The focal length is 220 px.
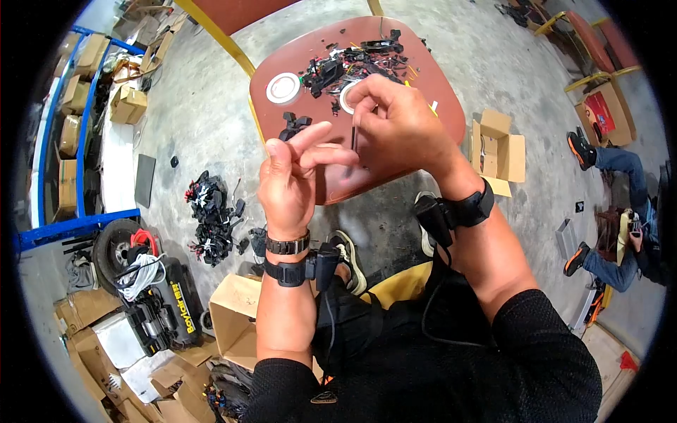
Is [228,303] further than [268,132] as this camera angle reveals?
Yes

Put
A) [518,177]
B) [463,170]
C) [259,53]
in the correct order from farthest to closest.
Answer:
[259,53]
[518,177]
[463,170]

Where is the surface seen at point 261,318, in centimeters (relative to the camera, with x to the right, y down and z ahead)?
(-12.7, 15.8, 28.8)

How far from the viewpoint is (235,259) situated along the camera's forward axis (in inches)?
35.87

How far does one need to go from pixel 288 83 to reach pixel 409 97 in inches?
11.02

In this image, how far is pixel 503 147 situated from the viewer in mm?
673

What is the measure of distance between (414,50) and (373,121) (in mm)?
275

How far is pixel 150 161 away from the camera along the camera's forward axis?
0.934 metres

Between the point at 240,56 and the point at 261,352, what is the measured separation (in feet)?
2.061

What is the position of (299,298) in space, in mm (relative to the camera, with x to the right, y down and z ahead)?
(-64, 119, 290)

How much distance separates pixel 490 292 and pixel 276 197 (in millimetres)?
298

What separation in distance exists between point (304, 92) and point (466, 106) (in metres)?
0.744

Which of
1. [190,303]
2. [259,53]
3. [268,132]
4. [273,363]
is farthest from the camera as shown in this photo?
[190,303]

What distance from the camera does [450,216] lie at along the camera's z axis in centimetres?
23.8

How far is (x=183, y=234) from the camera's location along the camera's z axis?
96.5 centimetres

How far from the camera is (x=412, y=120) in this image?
19.2 cm

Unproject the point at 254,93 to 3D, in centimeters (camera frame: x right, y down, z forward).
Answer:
(-19.5, -26.4, 38.7)

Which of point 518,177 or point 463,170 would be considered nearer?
point 463,170

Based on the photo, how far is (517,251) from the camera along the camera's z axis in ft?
0.702

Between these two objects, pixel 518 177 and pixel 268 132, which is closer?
pixel 268 132

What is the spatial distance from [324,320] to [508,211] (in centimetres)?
88.7

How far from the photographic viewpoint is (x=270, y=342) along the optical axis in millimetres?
278

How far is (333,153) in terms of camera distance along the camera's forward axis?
0.744 ft
